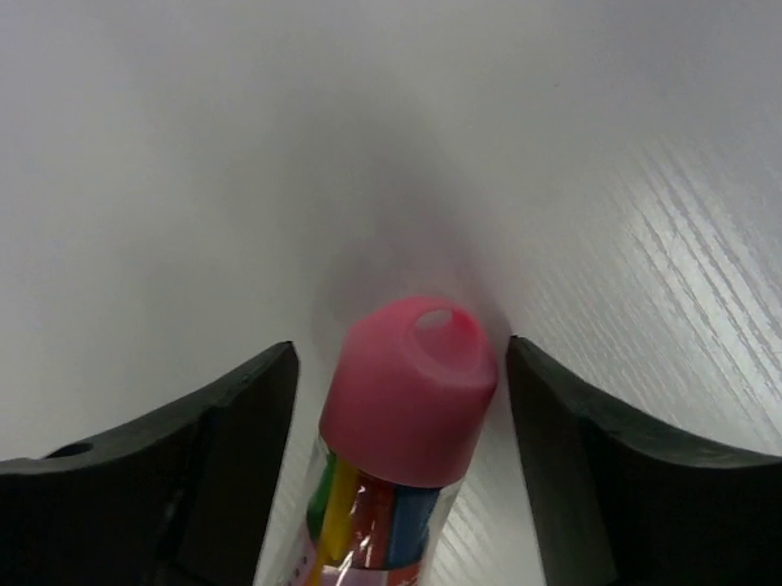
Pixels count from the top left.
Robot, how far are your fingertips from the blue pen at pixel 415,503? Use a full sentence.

The blue pen at pixel 415,503 is located 0.043 m from the end effector's fingertips.

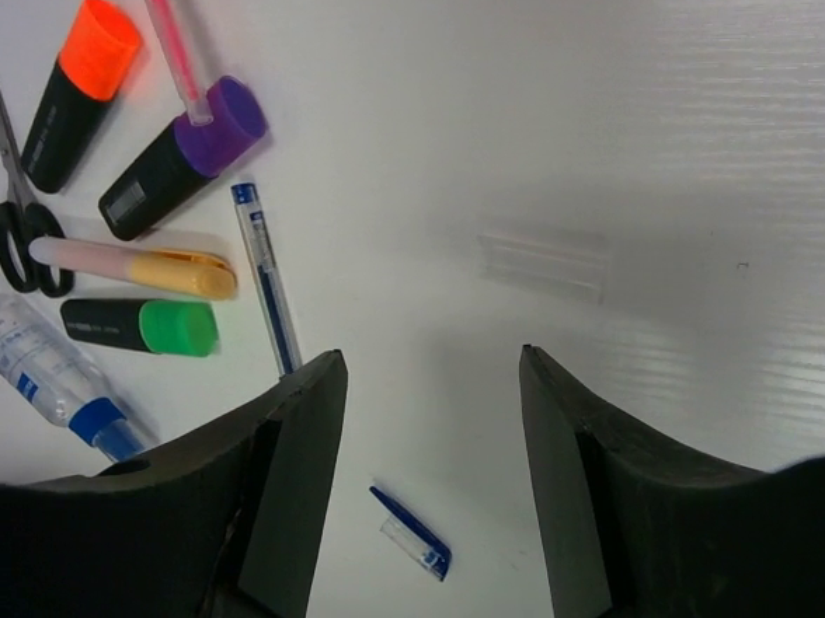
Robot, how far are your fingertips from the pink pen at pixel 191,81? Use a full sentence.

The pink pen at pixel 191,81 is located 0.137 m from the end effector's fingertips.

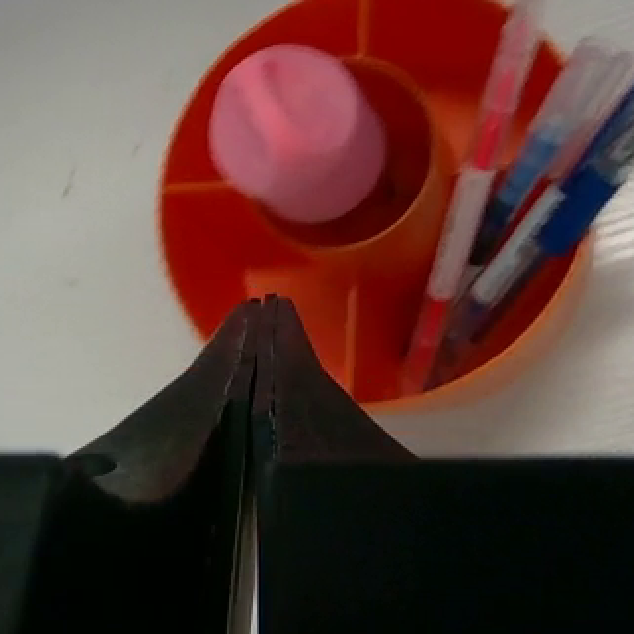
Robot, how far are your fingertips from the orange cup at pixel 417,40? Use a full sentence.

The orange cup at pixel 417,40 is located 0.164 m from the end effector's fingertips.

